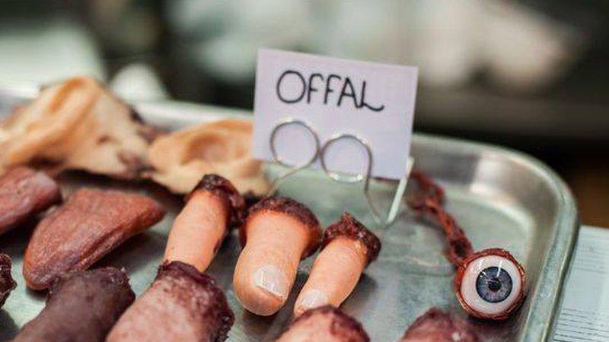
[request] What is the distance between the camera and the wire sign holder @ 335,175?
[reply] Approximately 563 millimetres.
[request] how far away is the white paper sign @ 334,110 from the camera in this shot
[reply] Approximately 532 millimetres.
[request] Estimate the camera's range to the spot at 450,255.
[reply] Approximately 529 millimetres.
[request] If I'm looking through this camera, how far away is the spot at 191,223?
[reply] Approximately 503 millimetres.
